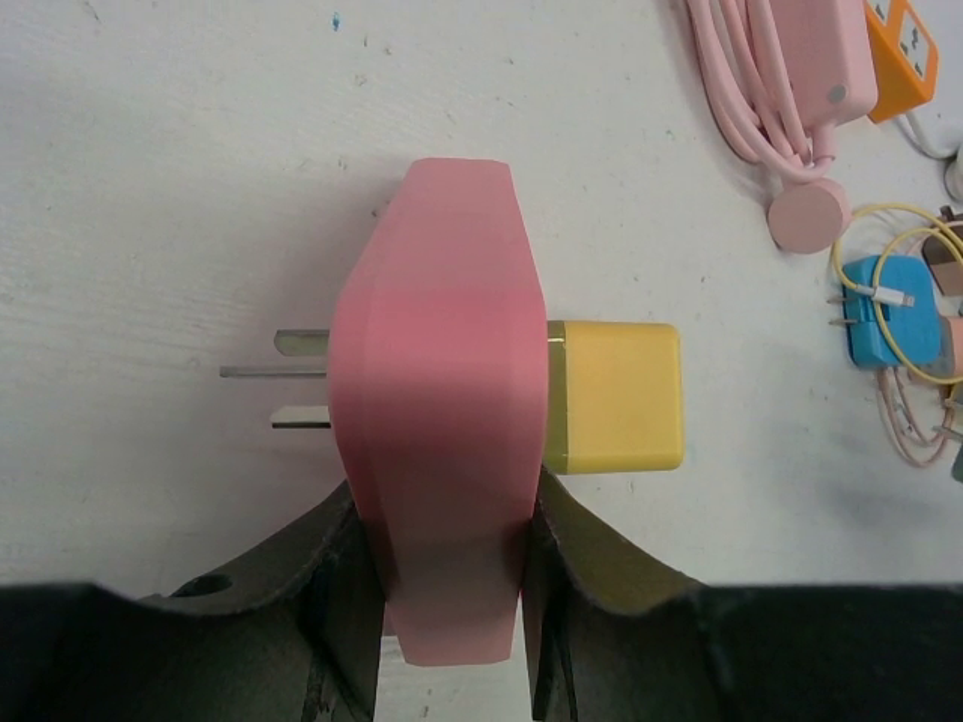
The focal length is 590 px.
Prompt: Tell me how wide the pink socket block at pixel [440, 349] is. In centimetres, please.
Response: 3 centimetres.

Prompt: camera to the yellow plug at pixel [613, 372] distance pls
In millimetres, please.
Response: 153 millimetres.

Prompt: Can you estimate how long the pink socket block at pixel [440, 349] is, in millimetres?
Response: 131 millimetres.

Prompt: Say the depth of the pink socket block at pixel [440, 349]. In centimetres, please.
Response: 8 centimetres.

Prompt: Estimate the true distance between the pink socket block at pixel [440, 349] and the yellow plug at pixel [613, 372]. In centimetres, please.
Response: 8 centimetres.

